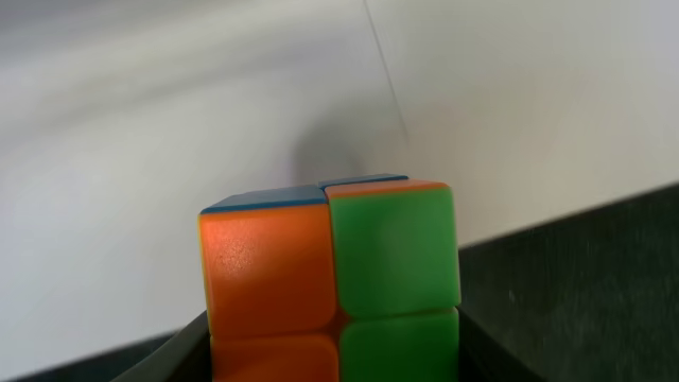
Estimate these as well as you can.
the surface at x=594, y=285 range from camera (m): 0.23
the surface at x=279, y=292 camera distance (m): 0.08
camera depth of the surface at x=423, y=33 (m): 0.17
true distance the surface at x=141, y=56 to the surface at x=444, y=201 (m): 0.17
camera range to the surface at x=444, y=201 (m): 0.08
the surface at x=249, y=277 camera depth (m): 0.08
